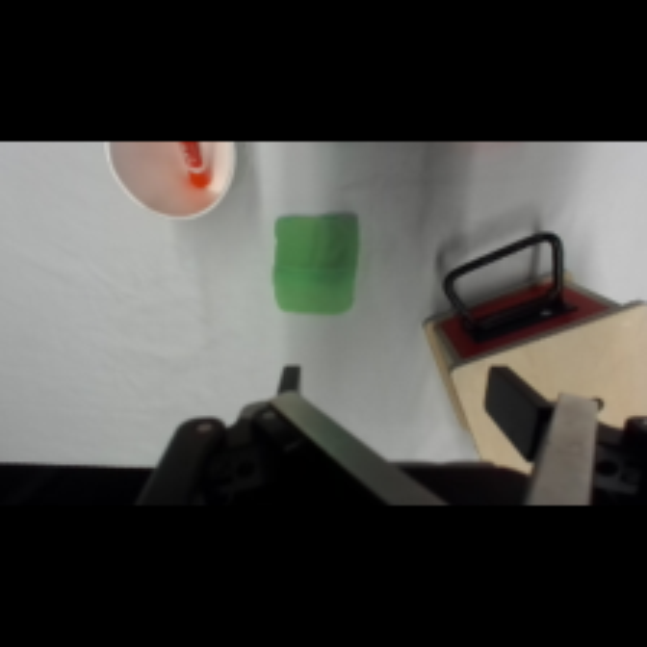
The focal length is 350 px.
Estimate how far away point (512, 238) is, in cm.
34.4
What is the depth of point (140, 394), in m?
0.44
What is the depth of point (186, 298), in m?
0.39
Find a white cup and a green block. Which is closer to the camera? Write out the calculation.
White cup: pixel (154, 177), depth ≈ 28.0 cm
Green block: pixel (316, 264), depth ≈ 32.2 cm
Comparison: 28.0 < 32.2
Closer: white cup
